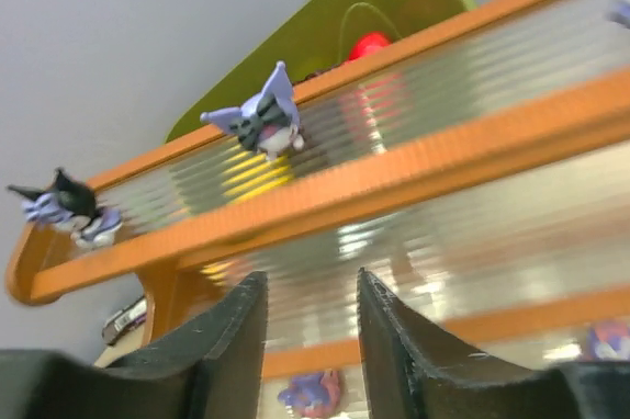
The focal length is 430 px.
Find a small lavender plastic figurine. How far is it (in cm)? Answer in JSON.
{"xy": [67, 207], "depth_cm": 26.5}
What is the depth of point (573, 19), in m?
0.21
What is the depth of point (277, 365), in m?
0.34
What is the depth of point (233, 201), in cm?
26.2
